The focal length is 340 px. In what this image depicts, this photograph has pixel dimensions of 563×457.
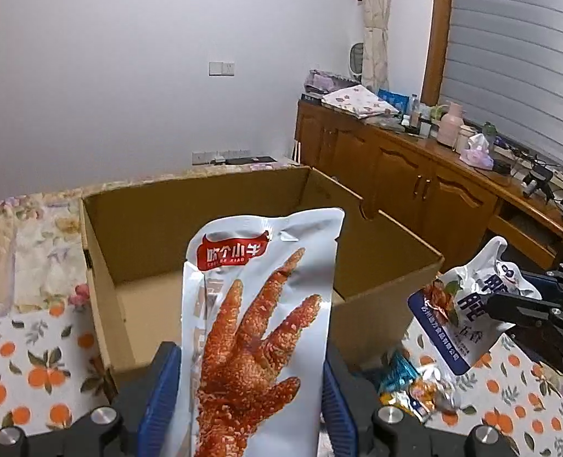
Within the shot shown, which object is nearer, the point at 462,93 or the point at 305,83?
the point at 462,93

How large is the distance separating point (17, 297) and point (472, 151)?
178.9 cm

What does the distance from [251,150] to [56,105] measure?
1340mm

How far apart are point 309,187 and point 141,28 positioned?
68.55 inches

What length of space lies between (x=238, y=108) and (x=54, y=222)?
1.482 meters

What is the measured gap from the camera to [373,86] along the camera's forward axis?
2000 millimetres

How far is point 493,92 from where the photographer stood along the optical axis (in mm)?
1501

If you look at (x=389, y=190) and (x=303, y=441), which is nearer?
(x=303, y=441)

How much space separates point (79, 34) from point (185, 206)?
174.2cm

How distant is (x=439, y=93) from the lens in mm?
1816

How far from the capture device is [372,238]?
1.260 ft

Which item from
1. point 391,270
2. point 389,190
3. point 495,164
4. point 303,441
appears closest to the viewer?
point 303,441

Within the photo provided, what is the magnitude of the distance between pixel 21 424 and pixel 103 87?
189.6 centimetres

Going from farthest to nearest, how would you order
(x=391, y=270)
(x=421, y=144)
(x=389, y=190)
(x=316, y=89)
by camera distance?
(x=316, y=89) > (x=389, y=190) > (x=421, y=144) > (x=391, y=270)

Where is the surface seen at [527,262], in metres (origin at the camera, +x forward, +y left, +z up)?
(1.142, -1.045, -0.109)

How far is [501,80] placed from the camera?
1.436m

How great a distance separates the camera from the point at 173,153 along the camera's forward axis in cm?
205.4

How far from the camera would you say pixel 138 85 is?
1.724 metres

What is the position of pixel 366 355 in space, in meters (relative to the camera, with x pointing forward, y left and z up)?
(0.328, -0.091, -0.130)

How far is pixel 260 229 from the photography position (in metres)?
0.143

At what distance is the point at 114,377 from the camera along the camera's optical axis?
154mm

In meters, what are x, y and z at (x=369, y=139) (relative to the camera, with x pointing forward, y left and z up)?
(1.813, -0.498, 0.503)

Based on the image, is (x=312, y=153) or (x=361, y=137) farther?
(x=312, y=153)
